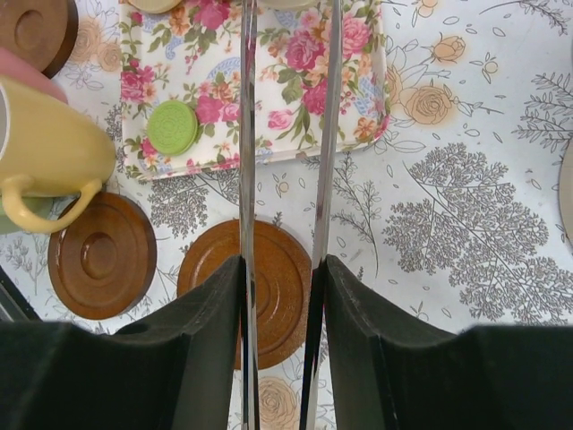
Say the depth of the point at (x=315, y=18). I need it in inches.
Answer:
Around 10.3 inches.
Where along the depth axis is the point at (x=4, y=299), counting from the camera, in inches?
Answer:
Around 13.9 inches.
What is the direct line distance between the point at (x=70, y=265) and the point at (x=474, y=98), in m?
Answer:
Around 0.345 metres.
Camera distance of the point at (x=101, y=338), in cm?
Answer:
Around 4.1 centimetres.
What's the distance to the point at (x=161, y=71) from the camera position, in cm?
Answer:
Around 29.9 centimetres.
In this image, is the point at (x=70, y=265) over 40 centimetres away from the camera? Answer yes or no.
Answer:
No.
